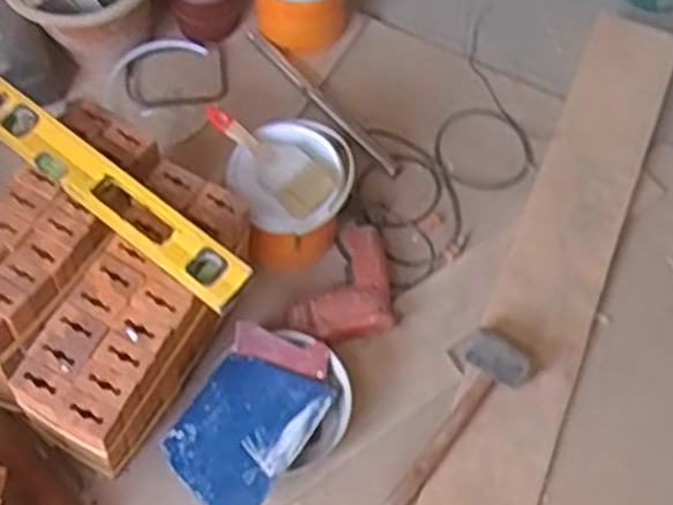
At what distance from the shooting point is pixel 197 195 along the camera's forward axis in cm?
109.1

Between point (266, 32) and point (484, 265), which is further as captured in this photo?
point (266, 32)

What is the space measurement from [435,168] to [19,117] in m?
0.631

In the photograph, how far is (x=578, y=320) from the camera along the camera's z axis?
1.270 m

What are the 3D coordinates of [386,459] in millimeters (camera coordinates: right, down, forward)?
(65, 273, 1160)

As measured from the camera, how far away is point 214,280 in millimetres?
1023

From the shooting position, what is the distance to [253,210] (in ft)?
3.799

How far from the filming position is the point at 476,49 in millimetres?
1505

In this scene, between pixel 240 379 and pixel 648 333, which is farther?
pixel 648 333

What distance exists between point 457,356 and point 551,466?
0.632 ft

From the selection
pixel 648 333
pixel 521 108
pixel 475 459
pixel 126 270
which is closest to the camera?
pixel 126 270

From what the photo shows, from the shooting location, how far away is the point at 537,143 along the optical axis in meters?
1.409

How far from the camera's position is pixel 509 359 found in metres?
1.168

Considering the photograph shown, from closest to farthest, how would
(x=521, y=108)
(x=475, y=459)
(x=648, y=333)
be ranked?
(x=475, y=459)
(x=648, y=333)
(x=521, y=108)

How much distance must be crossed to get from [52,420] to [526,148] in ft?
2.731

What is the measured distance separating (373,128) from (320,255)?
0.848ft

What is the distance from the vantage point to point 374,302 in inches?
48.25

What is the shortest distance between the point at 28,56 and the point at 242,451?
0.716 metres

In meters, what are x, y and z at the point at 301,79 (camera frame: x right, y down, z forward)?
(-0.058, -0.287, 1.467)

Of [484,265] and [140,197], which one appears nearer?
[140,197]

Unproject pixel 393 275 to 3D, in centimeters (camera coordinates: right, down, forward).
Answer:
(8.3, 3.4, 130.1)

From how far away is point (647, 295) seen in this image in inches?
51.68

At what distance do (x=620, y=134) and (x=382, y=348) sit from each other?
1.728 feet
